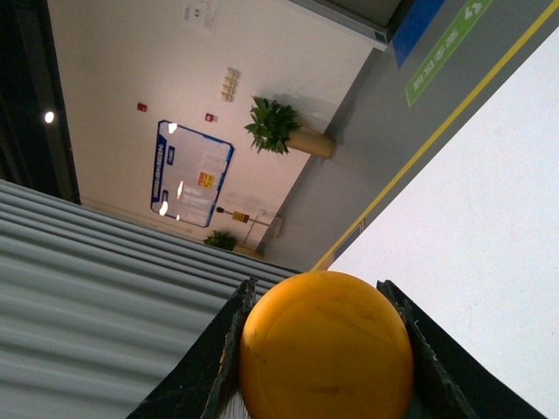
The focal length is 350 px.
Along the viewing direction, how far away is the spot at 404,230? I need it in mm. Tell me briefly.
Depth: 594 mm.
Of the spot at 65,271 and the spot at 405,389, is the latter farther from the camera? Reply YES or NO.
NO.
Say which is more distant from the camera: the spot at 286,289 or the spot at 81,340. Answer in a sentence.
The spot at 81,340, it's more distant.
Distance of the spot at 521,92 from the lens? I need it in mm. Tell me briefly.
Around 429 mm.
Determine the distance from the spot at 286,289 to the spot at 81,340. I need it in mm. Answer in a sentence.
They're about 1334 mm apart.
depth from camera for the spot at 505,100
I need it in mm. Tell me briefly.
Maybe 452 mm.
